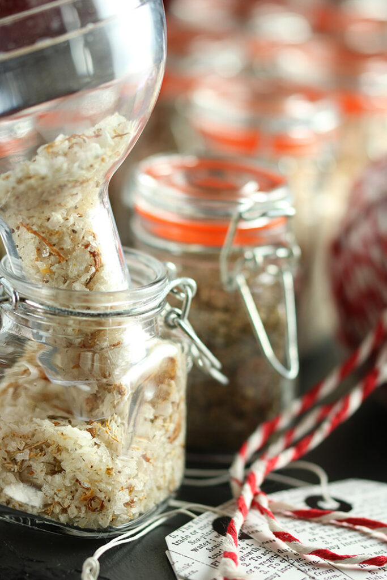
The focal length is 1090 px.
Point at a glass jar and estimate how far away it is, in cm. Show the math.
Position in the image: (232, 282)
Edge pixels: (201, 157), (252, 429)
Span in pixels = √((252 - 201)² + (429 - 157)²) = 277 px
Actual span ≈ 8.0 cm
Depth = focal length · actual span / span in pixels = 1090 · 8.0 / 277 = 31.5 cm
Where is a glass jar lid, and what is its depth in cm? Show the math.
Position in the image: (209, 199)
Edge pixels: (131, 192), (291, 207)
Span in pixels = √((291 - 131)² + (207 - 192)²) = 161 px
Actual span ≈ 4.7 cm
Depth = focal length · actual span / span in pixels = 1090 · 4.7 / 161 = 31.8 cm
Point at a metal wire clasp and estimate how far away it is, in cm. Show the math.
Position in the image: (249, 305)
Edge pixels: (242, 212), (288, 378)
Span in pixels = √((288 - 242)² + (378 - 212)²) = 172 px
Actual span ≈ 4.9 cm
Depth = focal length · actual span / span in pixels = 1090 · 4.9 / 172 = 31.1 cm
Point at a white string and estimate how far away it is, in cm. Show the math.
Position in the image: (269, 476)
Edge pixels: (186, 474), (328, 482)
Span in pixels = √((328 - 186)² + (482 - 474)²) = 142 px
Actual span ≈ 4.0 cm
Depth = focal length · actual span / span in pixels = 1090 · 4.0 / 142 = 30.7 cm
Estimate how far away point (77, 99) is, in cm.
24.2
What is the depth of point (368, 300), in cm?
34.2
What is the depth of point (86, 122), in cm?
24.6
